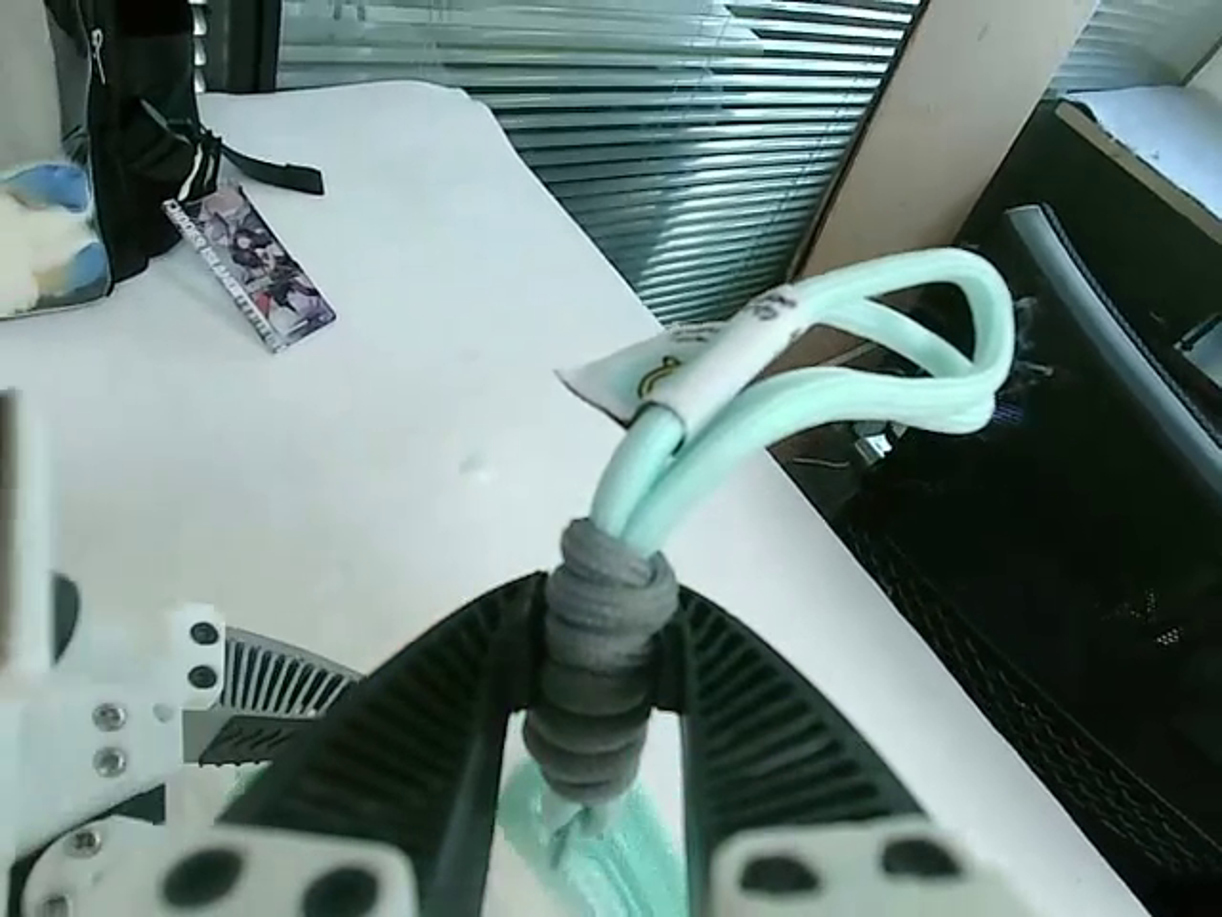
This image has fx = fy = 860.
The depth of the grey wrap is 12 centimetres.
